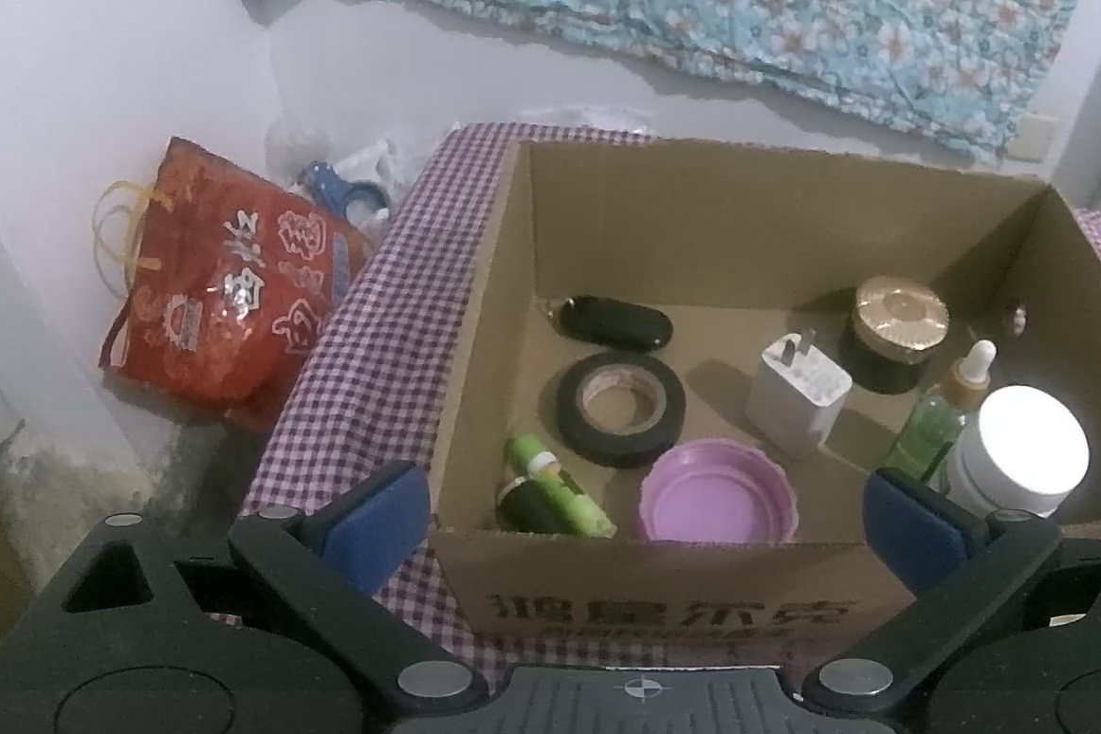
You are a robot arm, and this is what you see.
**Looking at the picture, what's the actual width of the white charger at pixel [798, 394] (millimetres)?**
47 mm, roughly.

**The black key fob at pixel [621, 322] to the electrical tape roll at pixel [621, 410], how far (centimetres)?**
I get 5.3 cm.

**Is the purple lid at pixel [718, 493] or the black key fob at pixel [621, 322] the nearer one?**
The purple lid.

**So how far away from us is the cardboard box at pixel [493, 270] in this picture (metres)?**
Maybe 0.287 m.

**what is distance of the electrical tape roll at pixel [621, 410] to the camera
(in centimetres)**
Around 36.4 cm.

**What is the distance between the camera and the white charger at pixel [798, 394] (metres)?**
0.328 m or so.

